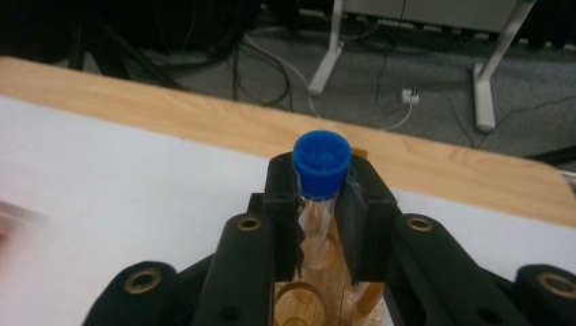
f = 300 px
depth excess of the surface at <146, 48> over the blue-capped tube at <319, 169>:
1284 mm
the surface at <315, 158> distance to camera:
90 mm
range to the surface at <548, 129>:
1244 mm
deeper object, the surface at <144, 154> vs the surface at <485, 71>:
the surface at <485, 71>
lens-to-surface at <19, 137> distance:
319 mm
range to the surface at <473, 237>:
244 mm
